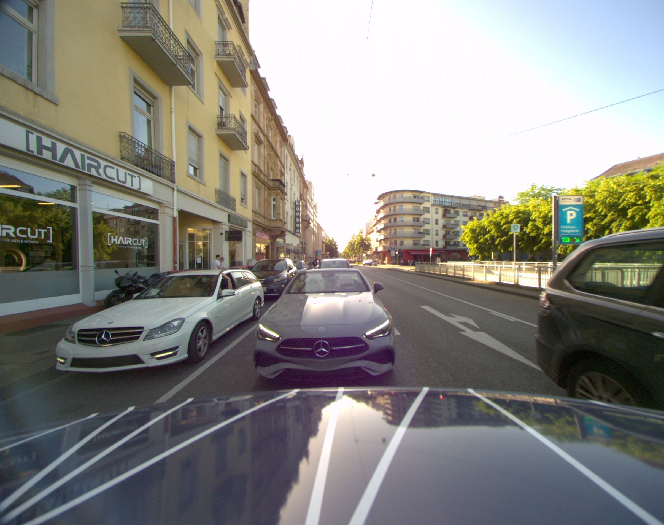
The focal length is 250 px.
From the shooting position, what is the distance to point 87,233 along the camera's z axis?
6.95 meters

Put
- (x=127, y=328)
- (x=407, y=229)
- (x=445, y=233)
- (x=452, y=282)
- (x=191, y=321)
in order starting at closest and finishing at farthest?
(x=127, y=328) < (x=191, y=321) < (x=452, y=282) < (x=407, y=229) < (x=445, y=233)

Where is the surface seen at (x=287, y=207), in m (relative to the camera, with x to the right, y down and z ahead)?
(-5.55, -6.97, 32.10)

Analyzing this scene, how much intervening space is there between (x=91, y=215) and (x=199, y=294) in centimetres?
414

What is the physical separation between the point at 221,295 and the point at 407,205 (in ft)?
198

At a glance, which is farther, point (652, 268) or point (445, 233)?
point (445, 233)

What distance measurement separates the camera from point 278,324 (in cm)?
323

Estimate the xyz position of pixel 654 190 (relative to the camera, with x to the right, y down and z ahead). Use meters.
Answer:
(19.81, -4.44, 14.58)

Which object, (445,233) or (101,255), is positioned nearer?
(101,255)

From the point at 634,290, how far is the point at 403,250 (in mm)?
61017

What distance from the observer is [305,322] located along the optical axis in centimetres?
324

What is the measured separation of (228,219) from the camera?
604 inches

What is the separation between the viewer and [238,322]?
5608 mm

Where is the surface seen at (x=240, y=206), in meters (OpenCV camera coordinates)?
(-6.11, -3.78, 17.08)

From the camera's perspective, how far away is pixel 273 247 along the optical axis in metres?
25.9

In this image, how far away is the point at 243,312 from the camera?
587 cm

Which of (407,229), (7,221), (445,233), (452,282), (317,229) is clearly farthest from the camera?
(317,229)

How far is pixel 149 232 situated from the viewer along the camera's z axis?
9537 mm

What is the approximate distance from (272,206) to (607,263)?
24102mm

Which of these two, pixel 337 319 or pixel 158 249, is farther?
pixel 158 249

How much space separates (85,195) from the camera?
22.7ft

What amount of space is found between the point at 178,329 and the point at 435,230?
220ft

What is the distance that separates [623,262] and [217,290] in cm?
577
